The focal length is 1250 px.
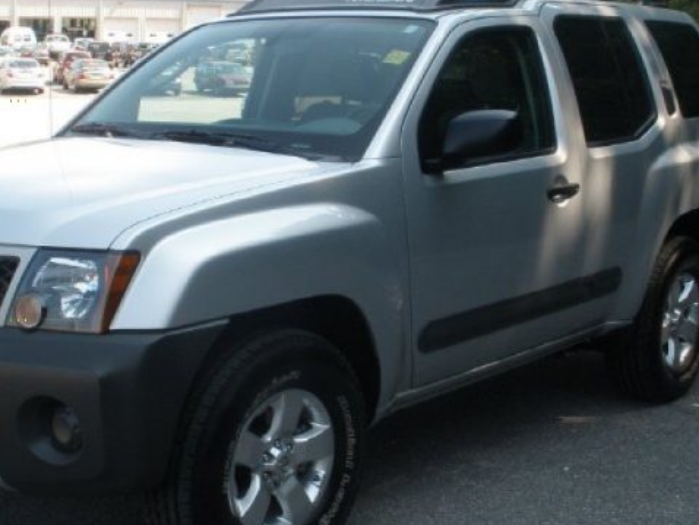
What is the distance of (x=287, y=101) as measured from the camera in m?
4.91

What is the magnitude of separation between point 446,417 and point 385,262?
5.96 ft

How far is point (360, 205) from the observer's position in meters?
4.35

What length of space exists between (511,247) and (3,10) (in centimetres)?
1404

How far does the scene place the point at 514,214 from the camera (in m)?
5.04

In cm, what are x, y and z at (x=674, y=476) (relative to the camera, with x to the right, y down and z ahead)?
(135, 89, 527)

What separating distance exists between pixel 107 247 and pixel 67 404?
1.52 feet

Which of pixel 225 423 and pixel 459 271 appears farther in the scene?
pixel 459 271

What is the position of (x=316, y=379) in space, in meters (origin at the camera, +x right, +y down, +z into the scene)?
(-0.11, 0.38, 4.11)

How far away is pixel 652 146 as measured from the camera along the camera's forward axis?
6044 mm

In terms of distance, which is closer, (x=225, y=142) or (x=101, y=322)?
(x=101, y=322)

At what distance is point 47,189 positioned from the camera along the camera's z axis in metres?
4.00

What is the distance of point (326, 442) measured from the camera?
13.7 ft

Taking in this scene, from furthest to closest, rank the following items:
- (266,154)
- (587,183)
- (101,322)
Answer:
(587,183) > (266,154) > (101,322)

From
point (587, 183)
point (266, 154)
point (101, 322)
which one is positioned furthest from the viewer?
point (587, 183)

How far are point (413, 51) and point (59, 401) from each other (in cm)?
205

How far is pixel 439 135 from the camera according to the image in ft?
15.5

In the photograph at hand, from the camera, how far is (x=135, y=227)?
3.68 metres

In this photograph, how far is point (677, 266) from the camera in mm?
6273

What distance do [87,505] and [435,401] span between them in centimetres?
215

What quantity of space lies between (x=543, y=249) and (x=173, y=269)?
2.05 meters

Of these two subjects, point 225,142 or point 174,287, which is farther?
point 225,142

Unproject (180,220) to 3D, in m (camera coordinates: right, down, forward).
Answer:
(-0.51, -0.13, 3.78)
